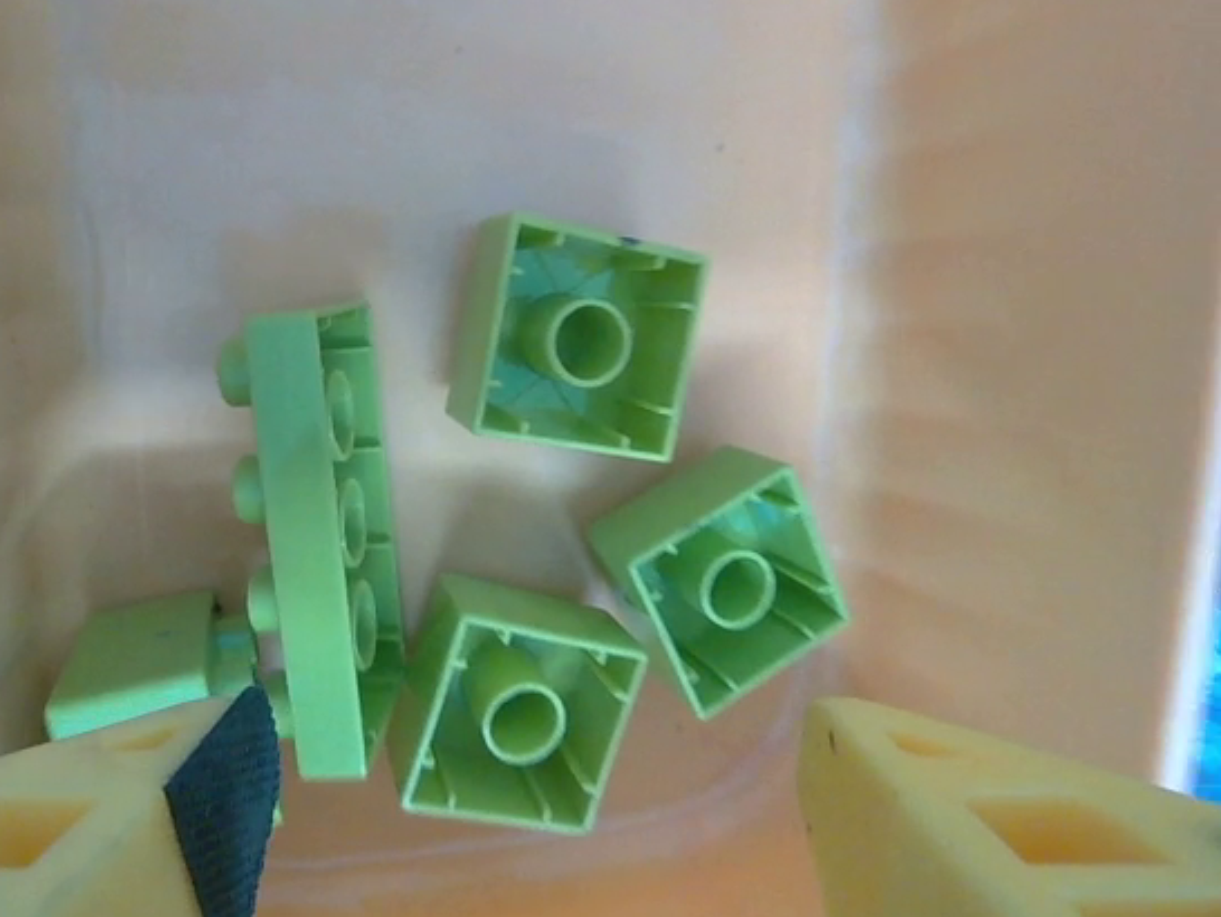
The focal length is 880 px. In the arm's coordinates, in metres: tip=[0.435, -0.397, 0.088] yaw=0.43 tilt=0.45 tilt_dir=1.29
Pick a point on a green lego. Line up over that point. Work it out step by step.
Green lego: pixel (580, 316)
Spot straight below the gripper: (449, 624)
Offset right in the picture ≈ 0.021 m
Offset up in the picture ≈ 0.045 m
Picture right, in the arm's axes = (cos(yaw), sin(yaw)) = (cos(0.43), sin(0.43)) = (0.909, 0.417)
Picture up, in the arm's axes = (-sin(yaw), cos(yaw)) = (-0.417, 0.909)
Move = offset right * picture right + offset up * picture up = 0.021 * (0.909, 0.417) + 0.045 * (-0.417, 0.909) = (0.000, 0.050) m
New position = tip + move = (0.435, -0.397) + (0.000, 0.050) = (0.435, -0.347) m
Distance to move = sqrt(0.000^2 + 0.050^2) = 0.050 m
Lined up before moving (within 0.02 m)? 0.050 >= 0.02, so no
